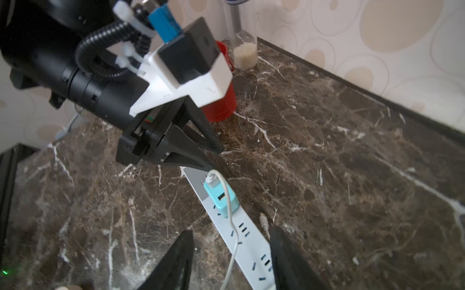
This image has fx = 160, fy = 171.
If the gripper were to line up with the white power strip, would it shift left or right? right
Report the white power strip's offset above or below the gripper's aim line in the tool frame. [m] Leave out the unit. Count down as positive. 0.111
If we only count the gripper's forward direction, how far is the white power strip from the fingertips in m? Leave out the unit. 0.058
